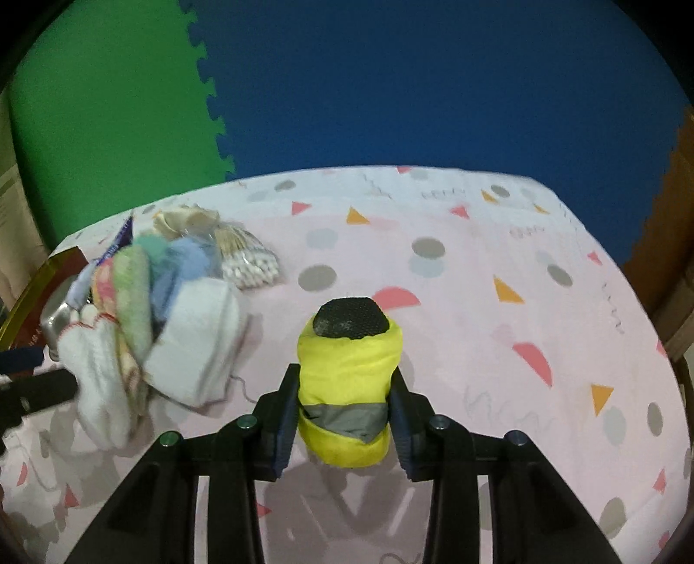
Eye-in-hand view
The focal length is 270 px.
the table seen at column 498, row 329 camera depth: 16.7 centimetres
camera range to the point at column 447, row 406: 13.6 centimetres
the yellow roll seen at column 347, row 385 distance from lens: 9.7 centimetres
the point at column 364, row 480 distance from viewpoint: 11.3 centimetres
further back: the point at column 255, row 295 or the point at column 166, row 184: the point at column 166, row 184
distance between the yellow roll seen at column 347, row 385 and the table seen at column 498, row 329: 13.1 centimetres
